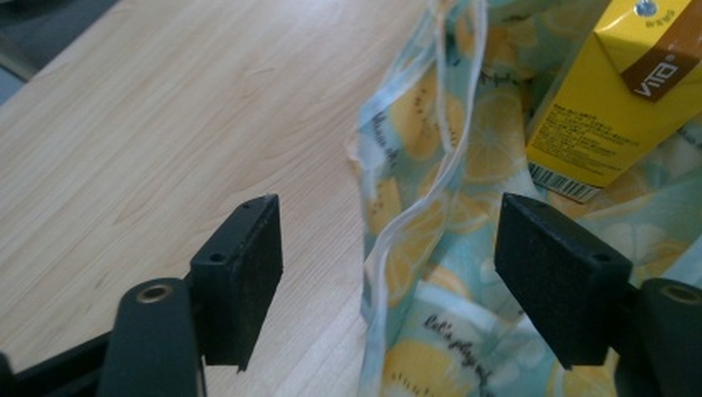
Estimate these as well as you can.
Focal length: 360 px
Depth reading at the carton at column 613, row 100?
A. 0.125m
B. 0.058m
A

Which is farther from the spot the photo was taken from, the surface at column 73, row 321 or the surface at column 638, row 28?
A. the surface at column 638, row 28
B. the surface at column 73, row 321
B

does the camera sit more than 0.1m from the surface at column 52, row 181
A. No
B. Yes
B

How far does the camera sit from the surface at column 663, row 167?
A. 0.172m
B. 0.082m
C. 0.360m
A

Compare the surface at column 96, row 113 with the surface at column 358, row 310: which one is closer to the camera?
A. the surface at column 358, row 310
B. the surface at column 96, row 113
A

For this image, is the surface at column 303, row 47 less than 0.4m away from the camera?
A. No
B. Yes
B

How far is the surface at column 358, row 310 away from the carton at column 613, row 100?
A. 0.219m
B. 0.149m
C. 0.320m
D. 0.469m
B

